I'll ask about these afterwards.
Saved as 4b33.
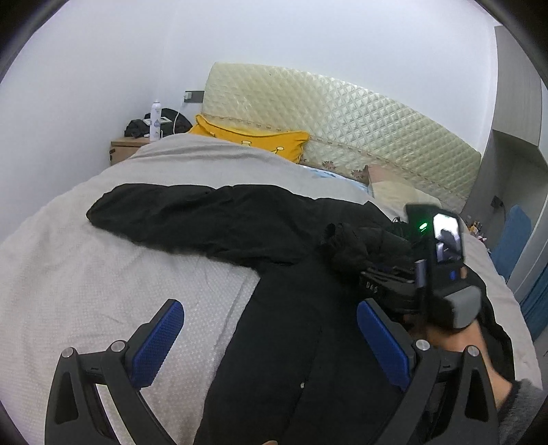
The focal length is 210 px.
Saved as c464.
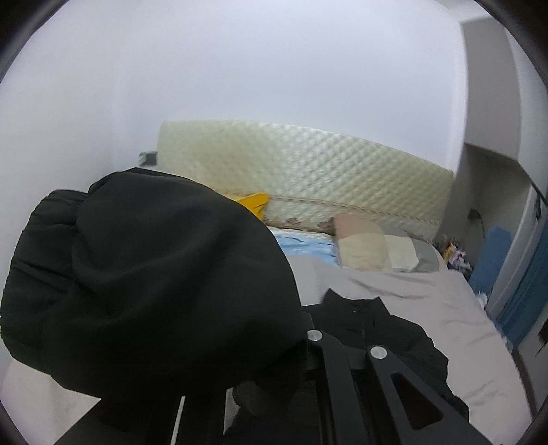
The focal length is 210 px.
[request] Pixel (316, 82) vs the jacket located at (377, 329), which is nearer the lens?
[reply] Between the jacket located at (377, 329) and pixel (316, 82), the nearer to the camera turns out to be the jacket located at (377, 329).
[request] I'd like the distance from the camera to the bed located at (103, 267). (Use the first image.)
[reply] Looking through the camera, the bed located at (103, 267) is about 26.8 centimeters away.
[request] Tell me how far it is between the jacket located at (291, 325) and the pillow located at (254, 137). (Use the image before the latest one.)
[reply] The jacket located at (291, 325) and the pillow located at (254, 137) are 91.0 centimeters apart.
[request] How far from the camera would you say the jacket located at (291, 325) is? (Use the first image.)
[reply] The z-distance from the camera to the jacket located at (291, 325) is 23.3 centimeters.
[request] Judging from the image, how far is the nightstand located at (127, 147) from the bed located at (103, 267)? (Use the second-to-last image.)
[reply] A string stretched from the nightstand located at (127, 147) to the bed located at (103, 267) would measure 94.2 centimeters.
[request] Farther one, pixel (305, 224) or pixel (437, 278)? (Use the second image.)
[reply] Between pixel (305, 224) and pixel (437, 278), the one lying at greater depth is pixel (305, 224).
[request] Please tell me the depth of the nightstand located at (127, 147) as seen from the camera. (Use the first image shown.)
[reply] The nightstand located at (127, 147) is at a depth of 85.6 centimeters.
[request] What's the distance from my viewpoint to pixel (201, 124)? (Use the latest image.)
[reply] Seen from the camera, pixel (201, 124) lies at a depth of 88.9 centimeters.
